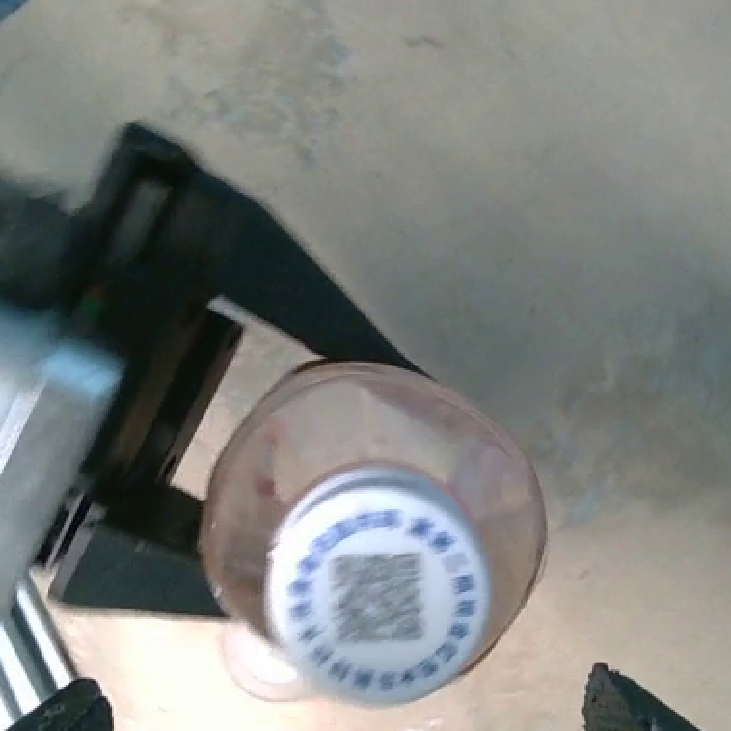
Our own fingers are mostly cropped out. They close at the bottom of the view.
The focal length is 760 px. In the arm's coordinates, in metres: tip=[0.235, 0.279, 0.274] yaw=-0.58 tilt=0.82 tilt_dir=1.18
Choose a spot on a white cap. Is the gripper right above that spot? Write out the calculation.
White cap: at (375, 589)
Going straight down, the gripper lands at: (353, 715)
Gap right in the picture ≈ 0.004 m
Gap up in the picture ≈ 0.016 m
Picture right, in the arm's axes = (cos(yaw), sin(yaw)) = (cos(-0.58), sin(-0.58)) = (0.836, -0.548)
Picture up, in the arm's axes = (-sin(yaw), cos(yaw)) = (0.548, 0.836)
Move = gap right × picture right + gap up × picture up = 0.004 × (0.836, -0.548) + 0.016 × (0.548, 0.836) = (0.012, 0.011) m
Target = tip + move = (0.235, 0.279) + (0.012, 0.011) = (0.247, 0.290) m
Distance to move = √(0.012² + 0.011²) = 0.016 m
Lined up (within 0.02 m)? 0.016 < 0.02, so yes
